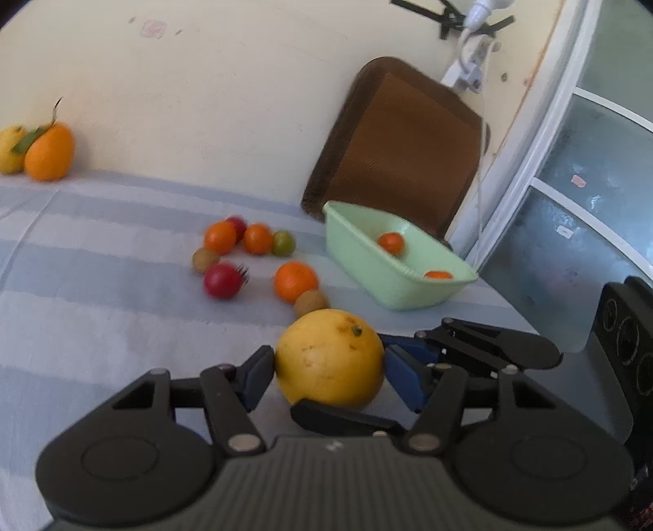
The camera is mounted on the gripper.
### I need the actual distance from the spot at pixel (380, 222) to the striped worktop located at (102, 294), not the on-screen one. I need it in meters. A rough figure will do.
0.37

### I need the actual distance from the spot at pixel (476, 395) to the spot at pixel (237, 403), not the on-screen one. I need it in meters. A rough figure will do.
0.07

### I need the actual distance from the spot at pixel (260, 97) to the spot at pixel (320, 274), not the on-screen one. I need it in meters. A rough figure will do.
0.28

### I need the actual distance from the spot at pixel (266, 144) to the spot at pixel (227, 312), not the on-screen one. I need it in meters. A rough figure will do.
0.32

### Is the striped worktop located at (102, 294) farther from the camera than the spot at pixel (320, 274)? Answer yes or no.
no

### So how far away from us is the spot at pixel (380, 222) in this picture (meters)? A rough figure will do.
0.44

